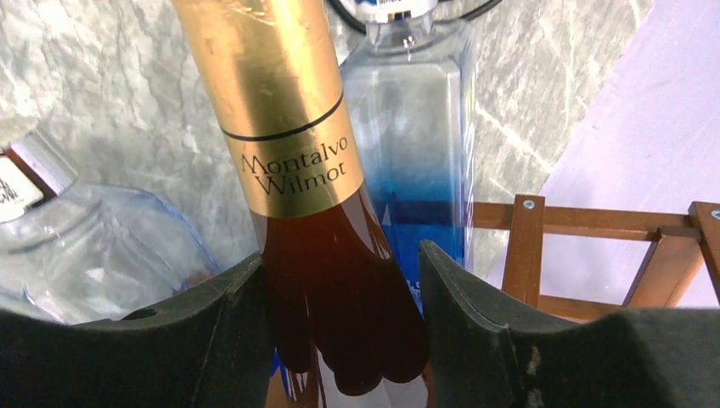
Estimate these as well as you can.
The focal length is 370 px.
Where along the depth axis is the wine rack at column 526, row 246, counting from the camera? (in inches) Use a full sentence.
The distance between the lens and the wine rack at column 526, row 246 is 8.8 in.
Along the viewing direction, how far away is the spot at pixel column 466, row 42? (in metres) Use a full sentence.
The camera is separated from the spot at pixel column 466, row 42 by 0.159 m.
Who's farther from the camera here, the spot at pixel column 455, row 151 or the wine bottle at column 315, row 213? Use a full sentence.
Between the spot at pixel column 455, row 151 and the wine bottle at column 315, row 213, the one lying at greater depth is the spot at pixel column 455, row 151.
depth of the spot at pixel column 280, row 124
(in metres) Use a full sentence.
In camera coordinates, the spot at pixel column 280, row 124 has a depth of 0.088 m.
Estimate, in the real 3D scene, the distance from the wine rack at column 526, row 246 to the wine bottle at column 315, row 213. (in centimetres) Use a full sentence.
The vector from the wine rack at column 526, row 246 to the wine bottle at column 315, row 213 has a length of 17.0 cm.
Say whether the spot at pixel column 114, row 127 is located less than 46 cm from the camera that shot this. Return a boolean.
True
